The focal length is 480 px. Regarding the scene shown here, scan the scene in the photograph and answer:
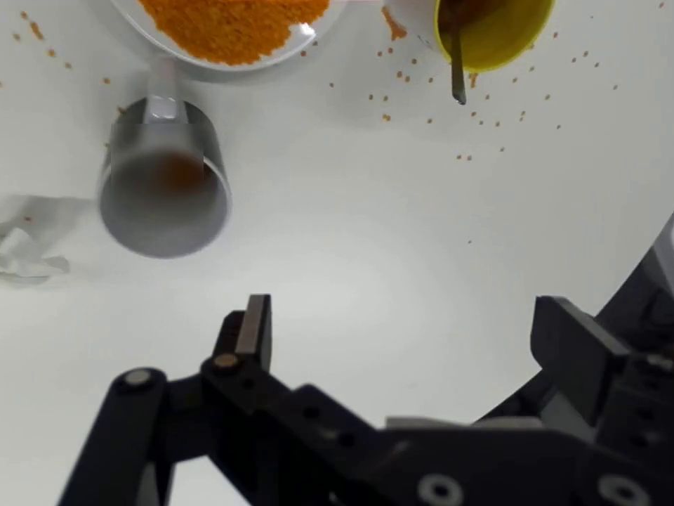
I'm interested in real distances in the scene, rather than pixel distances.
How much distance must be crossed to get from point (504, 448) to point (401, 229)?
1.438ft

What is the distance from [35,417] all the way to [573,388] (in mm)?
577

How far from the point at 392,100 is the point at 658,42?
0.870ft

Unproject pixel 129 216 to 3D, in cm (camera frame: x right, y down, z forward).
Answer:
(-14.7, -2.6, 33.1)

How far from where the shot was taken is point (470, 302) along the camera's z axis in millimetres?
620

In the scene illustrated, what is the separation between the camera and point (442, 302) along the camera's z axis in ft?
1.983

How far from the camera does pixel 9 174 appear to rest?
36.4 cm

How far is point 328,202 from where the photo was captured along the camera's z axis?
0.468 m

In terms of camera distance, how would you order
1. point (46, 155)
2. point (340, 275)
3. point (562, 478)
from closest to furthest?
point (562, 478) → point (46, 155) → point (340, 275)

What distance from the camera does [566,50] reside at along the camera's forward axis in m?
0.448

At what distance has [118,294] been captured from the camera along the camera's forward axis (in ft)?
1.507

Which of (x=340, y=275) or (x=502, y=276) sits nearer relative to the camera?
(x=340, y=275)

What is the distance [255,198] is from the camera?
1.446 feet

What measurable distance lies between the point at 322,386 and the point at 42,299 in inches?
13.82

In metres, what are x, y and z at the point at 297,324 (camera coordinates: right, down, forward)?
(-0.046, 0.082, 0.554)

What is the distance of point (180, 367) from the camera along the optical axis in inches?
21.26

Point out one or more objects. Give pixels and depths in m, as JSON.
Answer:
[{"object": "white mug", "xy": [505, 36], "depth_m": 0.343}, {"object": "spoon", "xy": [457, 74], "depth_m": 0.313}]

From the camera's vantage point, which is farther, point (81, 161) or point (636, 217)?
point (636, 217)
